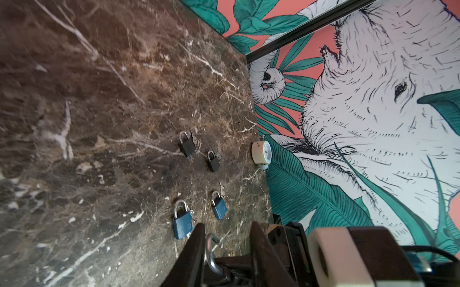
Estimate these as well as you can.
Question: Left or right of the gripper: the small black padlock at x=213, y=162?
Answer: left

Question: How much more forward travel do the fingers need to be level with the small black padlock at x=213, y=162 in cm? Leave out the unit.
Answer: 28.3

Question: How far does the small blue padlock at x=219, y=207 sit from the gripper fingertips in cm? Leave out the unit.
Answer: 32.6

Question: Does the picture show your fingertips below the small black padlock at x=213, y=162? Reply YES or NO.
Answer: YES

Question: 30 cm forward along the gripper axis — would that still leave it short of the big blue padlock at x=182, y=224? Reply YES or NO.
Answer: NO

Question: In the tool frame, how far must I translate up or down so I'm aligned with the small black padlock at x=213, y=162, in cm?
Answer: 14.8 down

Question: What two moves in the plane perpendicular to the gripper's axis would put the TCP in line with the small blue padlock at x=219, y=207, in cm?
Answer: 1.1 left; 23.5 down

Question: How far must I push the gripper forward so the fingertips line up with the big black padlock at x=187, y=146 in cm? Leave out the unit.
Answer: 24.8

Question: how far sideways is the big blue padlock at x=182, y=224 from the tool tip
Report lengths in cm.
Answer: 7.8 left

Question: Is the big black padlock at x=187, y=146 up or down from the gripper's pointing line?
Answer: down

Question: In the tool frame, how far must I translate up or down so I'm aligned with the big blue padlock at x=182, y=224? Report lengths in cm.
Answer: 18.7 down

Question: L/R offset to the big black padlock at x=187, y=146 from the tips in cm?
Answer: 7.8 left

